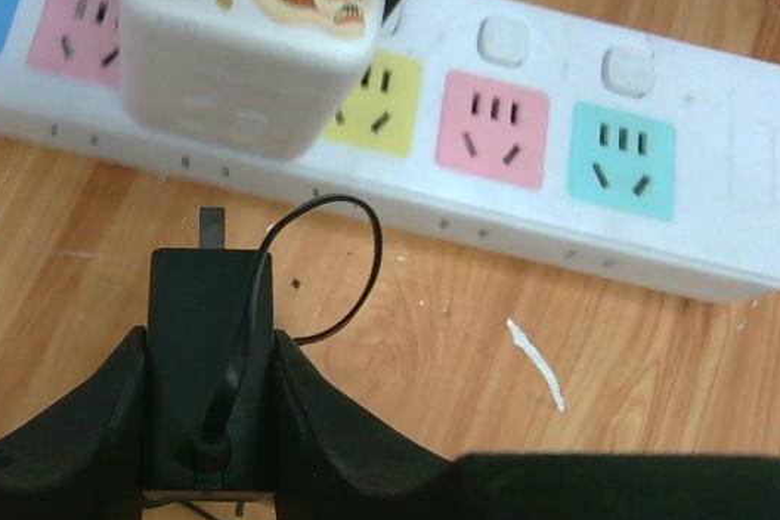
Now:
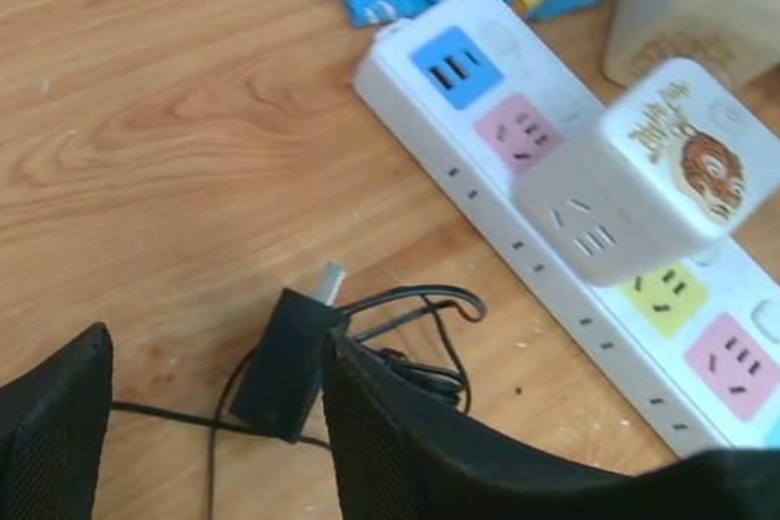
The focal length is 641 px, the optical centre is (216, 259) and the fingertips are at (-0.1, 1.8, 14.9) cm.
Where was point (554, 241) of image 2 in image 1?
[216, 140]
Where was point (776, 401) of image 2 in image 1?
[556, 135]
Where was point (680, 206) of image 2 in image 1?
[299, 42]
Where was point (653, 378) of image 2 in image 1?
[423, 209]
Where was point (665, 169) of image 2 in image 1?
[248, 4]
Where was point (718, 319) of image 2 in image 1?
[448, 86]
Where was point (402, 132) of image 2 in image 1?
out of view
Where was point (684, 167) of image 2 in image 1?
out of view
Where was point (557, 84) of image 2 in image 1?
out of view
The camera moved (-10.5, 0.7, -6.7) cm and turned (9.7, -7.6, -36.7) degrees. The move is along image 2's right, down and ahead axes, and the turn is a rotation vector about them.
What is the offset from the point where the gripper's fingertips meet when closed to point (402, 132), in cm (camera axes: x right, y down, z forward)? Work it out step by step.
Same point in image 1: out of view, so can't triangulate
Estimated depth ≈ 29.2 cm
Right of the camera = (x - centre x) · depth / focal length = (402 - 216) · 29.2 / 641 = 8.5 cm
Down from the camera = (y - centre y) · depth / focal length = (132 - 259) · 29.2 / 641 = -5.8 cm
From the fingertips = (right, down, depth) - fingertips = (8.5, -5.8, 29.2) - (-0.1, 1.8, 14.9) = (8.6, -7.6, 14.3) cm
Between the fingers? no
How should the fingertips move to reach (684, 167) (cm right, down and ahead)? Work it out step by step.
Same point in image 1: out of view, so can't triangulate
Estimated depth ≈ 20.9 cm
Right of the camera ≈ 15.5 cm
Down from the camera ≈ -3.0 cm
From the fingertips = (right, down, depth) - fingertips = (15.5, -3.0, 20.9) - (-0.1, 1.8, 14.9) = (15.6, -4.8, 6.0) cm
Between the fingers? no
